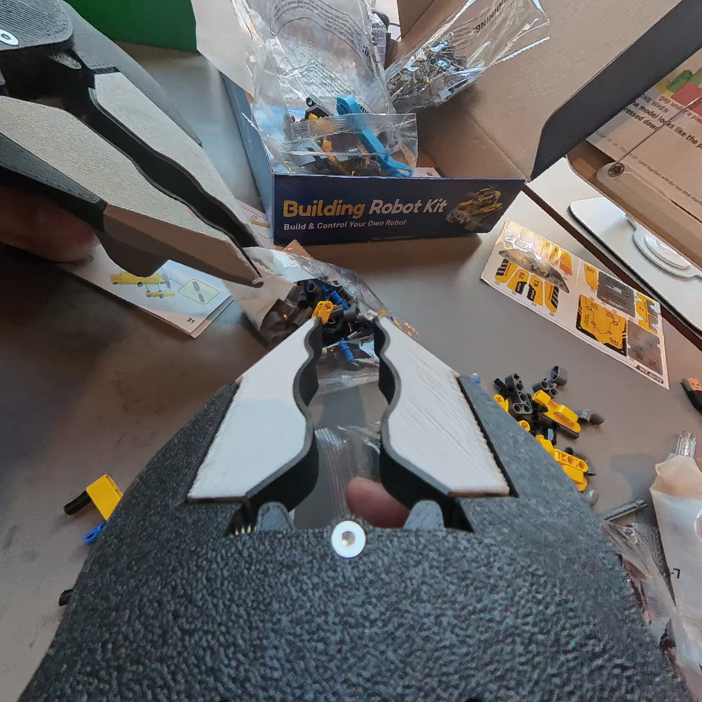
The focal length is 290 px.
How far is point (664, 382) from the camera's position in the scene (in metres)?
0.27

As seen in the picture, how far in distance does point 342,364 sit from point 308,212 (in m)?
0.12

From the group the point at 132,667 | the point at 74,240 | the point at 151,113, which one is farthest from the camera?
the point at 74,240

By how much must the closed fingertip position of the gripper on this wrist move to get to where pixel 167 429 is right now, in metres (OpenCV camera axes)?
(-0.097, 0.056, 0.003)

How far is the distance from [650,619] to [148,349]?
29.9cm

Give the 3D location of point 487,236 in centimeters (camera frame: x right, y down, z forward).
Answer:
(14.7, -12.3, 31.6)

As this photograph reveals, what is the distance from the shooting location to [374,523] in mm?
100

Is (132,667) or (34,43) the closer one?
(132,667)

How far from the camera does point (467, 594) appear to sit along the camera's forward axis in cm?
4.5

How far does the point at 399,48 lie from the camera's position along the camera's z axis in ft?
1.30

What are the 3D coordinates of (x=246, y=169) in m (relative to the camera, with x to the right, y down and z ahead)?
(-0.098, -0.170, 0.276)

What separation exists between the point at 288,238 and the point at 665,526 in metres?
0.32

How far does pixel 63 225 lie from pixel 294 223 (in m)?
0.13

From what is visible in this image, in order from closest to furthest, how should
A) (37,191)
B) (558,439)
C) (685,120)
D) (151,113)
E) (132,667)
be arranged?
1. (132,667)
2. (37,191)
3. (151,113)
4. (558,439)
5. (685,120)

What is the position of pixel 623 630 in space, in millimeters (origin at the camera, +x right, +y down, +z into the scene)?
(42, 43, 45)

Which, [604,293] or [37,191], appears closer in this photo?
[37,191]

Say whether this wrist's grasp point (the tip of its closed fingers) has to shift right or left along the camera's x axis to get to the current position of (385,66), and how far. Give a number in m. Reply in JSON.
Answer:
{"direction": "right", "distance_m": 0.047}

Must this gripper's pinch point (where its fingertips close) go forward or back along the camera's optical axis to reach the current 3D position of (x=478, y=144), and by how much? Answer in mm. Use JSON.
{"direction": "forward", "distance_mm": 157}

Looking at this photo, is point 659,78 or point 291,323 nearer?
point 291,323

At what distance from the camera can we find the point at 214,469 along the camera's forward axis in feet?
0.22

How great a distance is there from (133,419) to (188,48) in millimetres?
458

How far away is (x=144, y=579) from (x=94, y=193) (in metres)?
0.12

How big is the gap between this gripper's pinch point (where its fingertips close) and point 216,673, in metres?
0.13

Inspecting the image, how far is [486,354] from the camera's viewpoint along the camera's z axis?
0.23 m

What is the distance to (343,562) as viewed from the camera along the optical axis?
49 mm

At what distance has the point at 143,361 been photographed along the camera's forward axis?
0.17 meters

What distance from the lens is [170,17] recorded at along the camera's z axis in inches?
12.94
